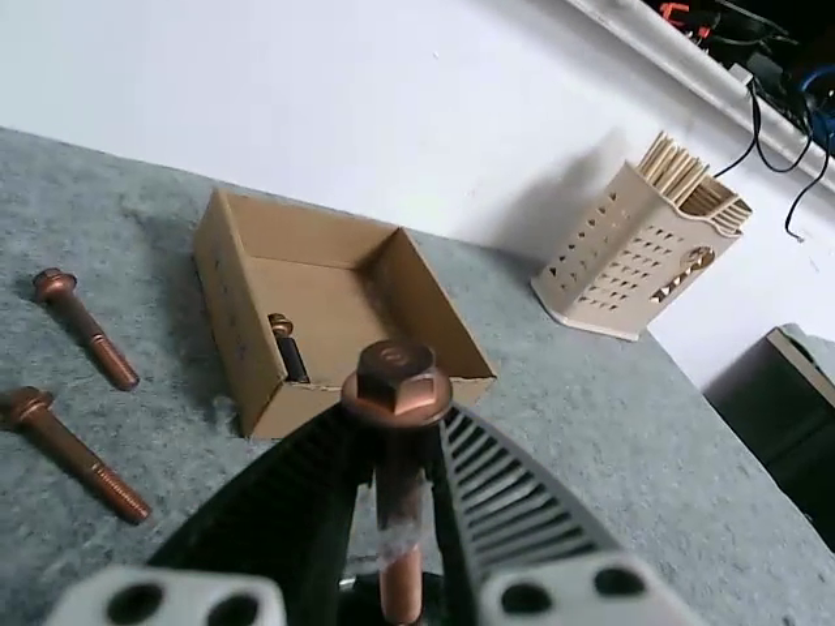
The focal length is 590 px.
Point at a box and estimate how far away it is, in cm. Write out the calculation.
Pixel: (355, 286)
Edge pixels: (210, 320), (436, 280)
Apparent size = √((436 − 210)² + (320 − 280)²) = 230 px
True size ≈ 15.9 cm
Depth = focal length × true size / apparent size = 590 × 15.9 / 230 = 40.8 cm
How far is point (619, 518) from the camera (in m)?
0.41
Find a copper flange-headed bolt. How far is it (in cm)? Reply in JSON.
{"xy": [398, 391], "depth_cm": 10.9}
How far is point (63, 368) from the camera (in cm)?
27.7
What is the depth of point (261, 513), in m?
0.09
